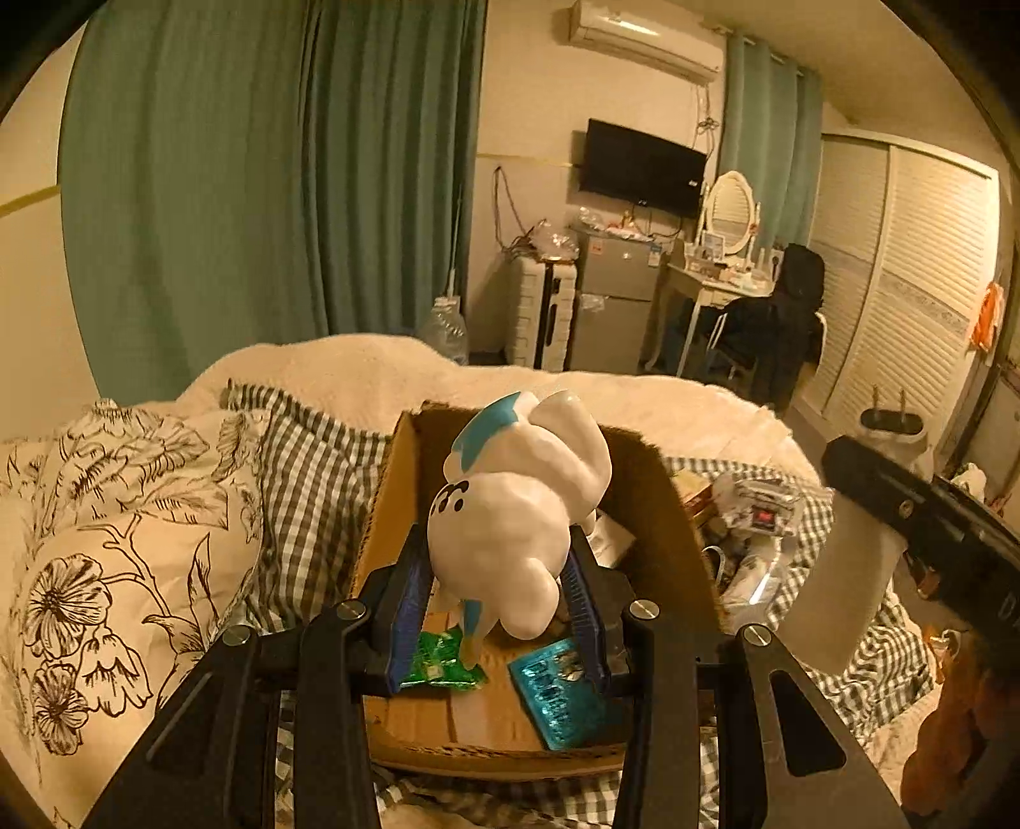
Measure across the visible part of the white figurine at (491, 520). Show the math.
True span ≈ 3.7 cm
Opposite edges: (433, 499), (569, 549)
Span in pixels = sqrt((569 - 433)^2 + (549 - 499)^2) = 145 px
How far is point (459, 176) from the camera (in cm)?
170.9
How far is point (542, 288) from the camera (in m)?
1.686
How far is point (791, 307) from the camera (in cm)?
122.8
